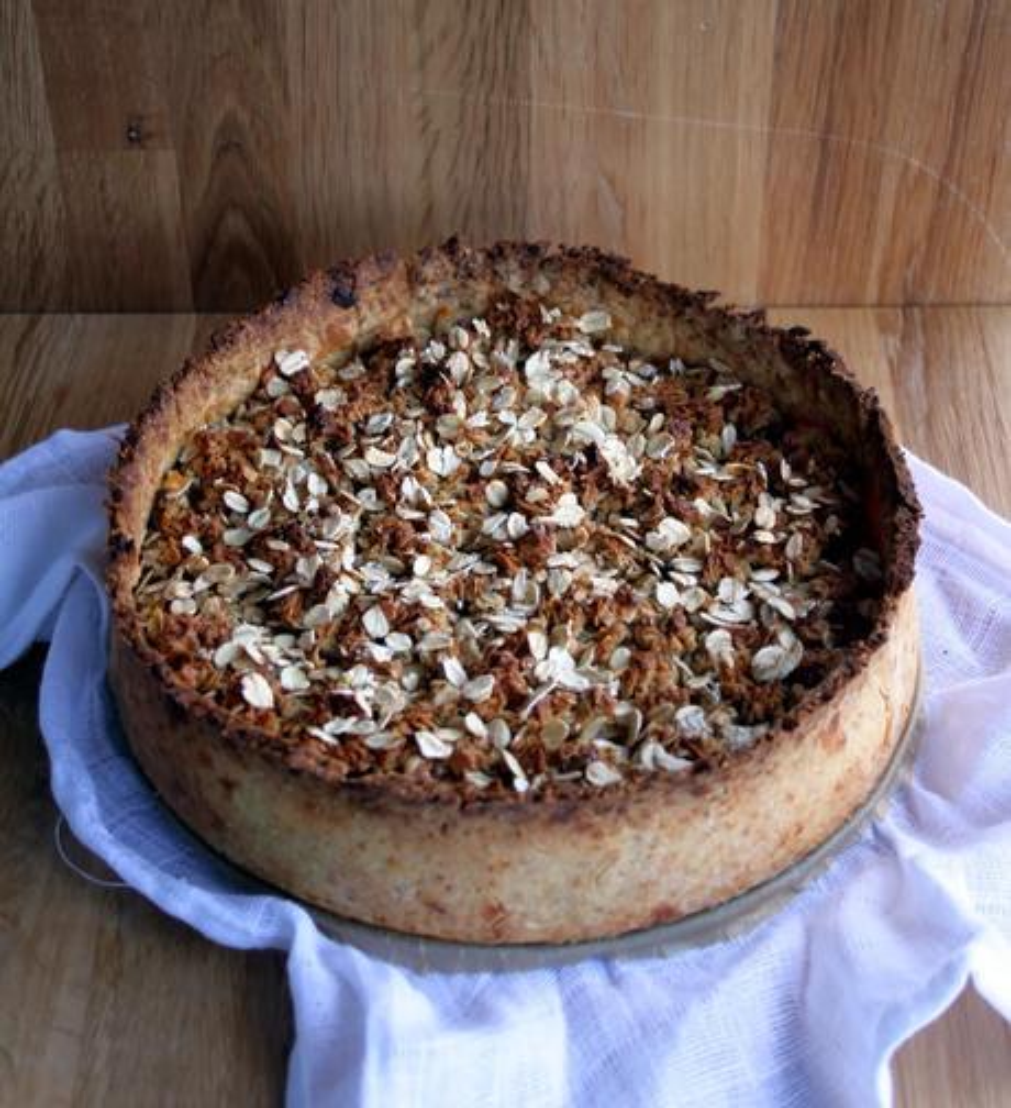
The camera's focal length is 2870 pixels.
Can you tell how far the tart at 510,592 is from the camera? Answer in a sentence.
The camera sees the tart at 510,592 at a depth of 0.848 metres.
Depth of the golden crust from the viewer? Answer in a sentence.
The camera's distance to the golden crust comes out to 0.767 metres.
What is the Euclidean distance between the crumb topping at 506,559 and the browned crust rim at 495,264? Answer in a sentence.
The estimated distance from the browned crust rim at 495,264 to the crumb topping at 506,559 is 0.132 metres.
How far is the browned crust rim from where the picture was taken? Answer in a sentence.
The browned crust rim is at a depth of 0.945 metres.
